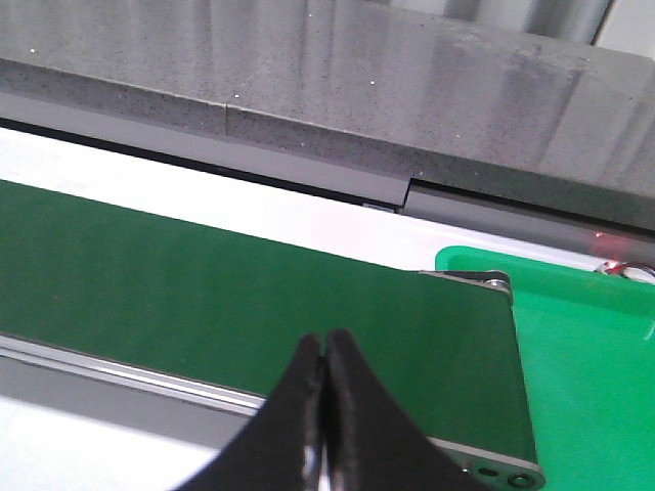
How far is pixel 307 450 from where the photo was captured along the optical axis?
0.070m

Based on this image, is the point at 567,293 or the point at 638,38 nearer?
the point at 567,293

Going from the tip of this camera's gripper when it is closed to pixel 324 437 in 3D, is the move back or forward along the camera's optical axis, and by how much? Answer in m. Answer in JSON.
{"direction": "back", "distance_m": 0.020}

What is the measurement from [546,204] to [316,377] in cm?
53.0

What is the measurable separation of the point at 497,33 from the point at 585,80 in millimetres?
224

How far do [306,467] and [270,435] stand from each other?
10 millimetres

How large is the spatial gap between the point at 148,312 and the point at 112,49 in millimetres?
426

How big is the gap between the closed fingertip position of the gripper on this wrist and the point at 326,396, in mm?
24

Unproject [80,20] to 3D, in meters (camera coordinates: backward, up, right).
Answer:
(-0.689, 0.288, -0.330)

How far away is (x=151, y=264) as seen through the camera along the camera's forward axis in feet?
1.255

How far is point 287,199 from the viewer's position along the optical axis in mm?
595

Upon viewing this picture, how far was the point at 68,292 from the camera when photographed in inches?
13.78

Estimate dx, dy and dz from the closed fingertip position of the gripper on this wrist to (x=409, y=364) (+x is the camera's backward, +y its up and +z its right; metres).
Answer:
(-0.227, -0.057, 0.055)

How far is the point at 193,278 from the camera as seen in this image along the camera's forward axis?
0.377m

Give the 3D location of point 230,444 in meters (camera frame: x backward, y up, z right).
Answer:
(-0.072, -0.030, -0.013)

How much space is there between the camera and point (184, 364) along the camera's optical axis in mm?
318

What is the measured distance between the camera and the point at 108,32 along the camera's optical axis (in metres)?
0.672

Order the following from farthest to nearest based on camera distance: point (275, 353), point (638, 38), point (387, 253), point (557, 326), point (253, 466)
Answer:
1. point (638, 38)
2. point (387, 253)
3. point (557, 326)
4. point (275, 353)
5. point (253, 466)

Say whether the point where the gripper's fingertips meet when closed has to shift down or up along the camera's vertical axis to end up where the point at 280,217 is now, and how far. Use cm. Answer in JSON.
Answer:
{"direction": "up", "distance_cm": 5.0}

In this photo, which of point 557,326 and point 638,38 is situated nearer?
point 557,326

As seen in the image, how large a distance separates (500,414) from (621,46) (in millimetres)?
983

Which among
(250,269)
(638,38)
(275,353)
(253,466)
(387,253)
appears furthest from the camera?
(638,38)

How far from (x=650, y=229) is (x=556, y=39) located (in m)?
0.585

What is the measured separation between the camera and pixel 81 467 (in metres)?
0.325

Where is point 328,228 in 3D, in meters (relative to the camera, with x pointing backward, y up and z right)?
(-0.564, 0.006, 0.004)

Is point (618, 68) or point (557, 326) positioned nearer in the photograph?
point (557, 326)

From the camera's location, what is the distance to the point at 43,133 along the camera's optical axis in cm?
62.8
